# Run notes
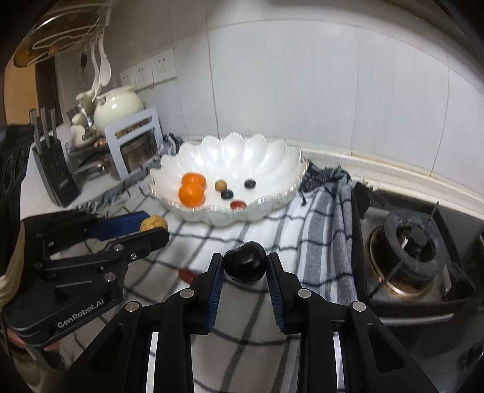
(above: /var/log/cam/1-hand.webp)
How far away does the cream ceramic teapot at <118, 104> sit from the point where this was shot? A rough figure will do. 0.35 m.
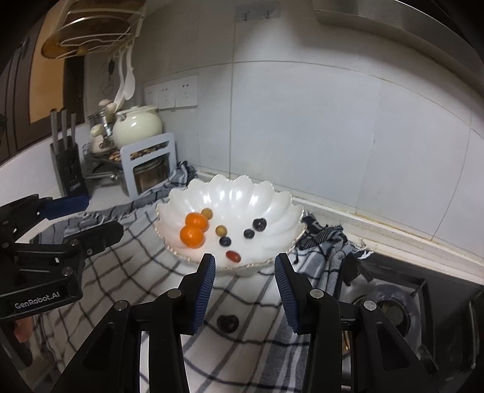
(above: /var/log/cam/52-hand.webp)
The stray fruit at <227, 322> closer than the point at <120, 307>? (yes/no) No.
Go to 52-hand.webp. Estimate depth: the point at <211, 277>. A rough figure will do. 0.11 m.
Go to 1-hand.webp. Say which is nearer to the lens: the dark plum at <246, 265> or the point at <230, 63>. The dark plum at <246, 265>.
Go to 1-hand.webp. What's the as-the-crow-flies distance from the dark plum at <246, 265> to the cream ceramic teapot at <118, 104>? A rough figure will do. 0.51 m.
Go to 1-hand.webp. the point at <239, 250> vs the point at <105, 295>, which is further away The point at <239, 250>.
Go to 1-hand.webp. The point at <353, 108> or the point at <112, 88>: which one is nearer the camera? The point at <353, 108>.
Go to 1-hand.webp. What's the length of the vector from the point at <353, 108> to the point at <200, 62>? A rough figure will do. 0.37 m.
